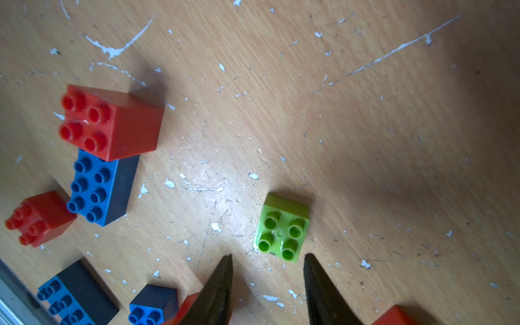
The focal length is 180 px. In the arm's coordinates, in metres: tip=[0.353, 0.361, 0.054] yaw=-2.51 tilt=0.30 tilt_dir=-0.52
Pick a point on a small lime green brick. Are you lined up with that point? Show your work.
Small lime green brick: at (280, 227)
Going straight down, the gripper lands at: (268, 238)
Offset right in the picture ≈ 0.007 m
Offset up in the picture ≈ 0.006 m
Picture right, in the arm's axes = (cos(yaw), sin(yaw)) = (cos(-2.51), sin(-2.51)) = (-0.807, -0.590)
Picture up, in the arm's axes = (-sin(yaw), cos(yaw)) = (0.590, -0.807)
Move = offset right * picture right + offset up * picture up = 0.007 * (-0.807, -0.590) + 0.006 * (0.590, -0.807) = (-0.002, -0.009) m
Goal = tip + move = (0.353, 0.361) + (-0.002, -0.009) = (0.351, 0.352) m
Distance to move = sqrt((-0.002)^2 + (-0.009)^2) = 0.009 m
Lined up (within 0.02 m)? 0.009 < 0.02, so yes
